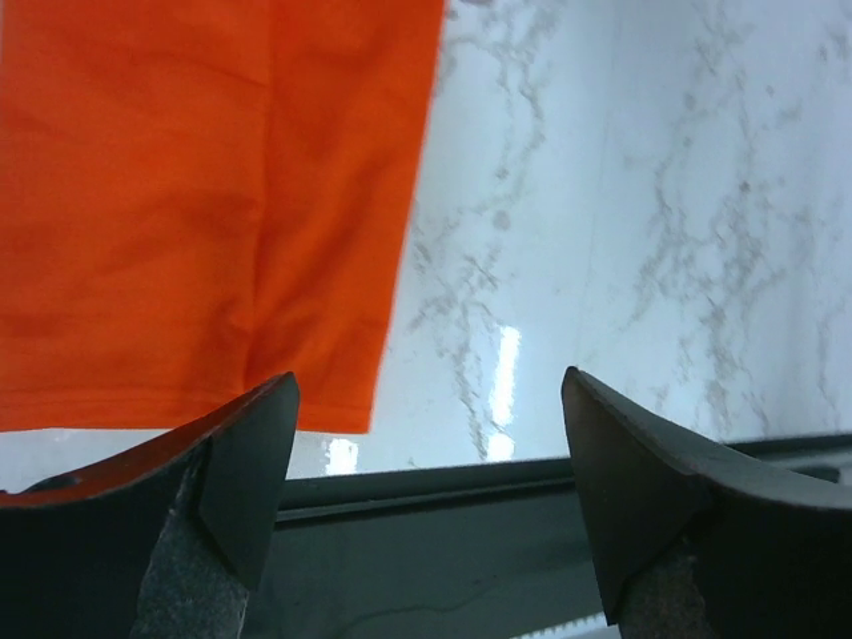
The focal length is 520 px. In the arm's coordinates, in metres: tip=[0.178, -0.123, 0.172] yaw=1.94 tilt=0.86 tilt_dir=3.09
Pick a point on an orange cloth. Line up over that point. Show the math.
Orange cloth: at (208, 156)
Going straight down, the gripper lands at: (312, 327)
Gap right in the image ≈ -0.048 m
Gap up in the image ≈ 0.086 m
Image right, in the arm's axes = (cos(yaw), sin(yaw)) = (cos(1.94), sin(1.94)) = (-0.361, 0.933)
Image up, in the arm's axes = (-sin(yaw), cos(yaw)) = (-0.933, -0.361)
Move = gap right × image right + gap up × image up = -0.048 × (-0.361, 0.933) + 0.086 × (-0.933, -0.361) = (-0.063, -0.076) m
New position = tip + move = (0.178, -0.123) + (-0.063, -0.076) = (0.115, -0.199) m
Distance to move = √((-0.063)² + (-0.076)²) = 0.099 m
Lined up before moving (within 0.02 m)? 0.099 ≥ 0.02, so no
